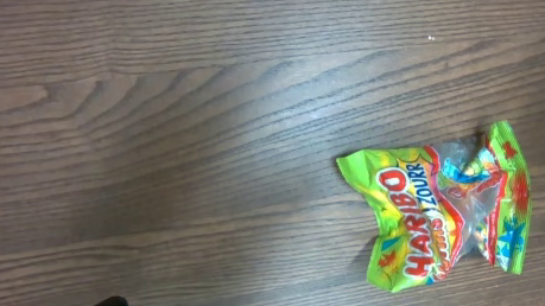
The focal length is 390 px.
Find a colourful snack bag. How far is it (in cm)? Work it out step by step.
Pixel: (445, 189)
Opposite edges: (378, 224), (529, 193)
Apparent size = √((529 − 378)² + (224 − 193)²) = 154 px
Real size ≈ 13.6 cm
Depth = focal length × real size / apparent size = 390 × 13.6 / 154 = 34.4 cm
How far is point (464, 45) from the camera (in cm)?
34.5
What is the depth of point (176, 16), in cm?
29.7
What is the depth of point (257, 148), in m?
0.322
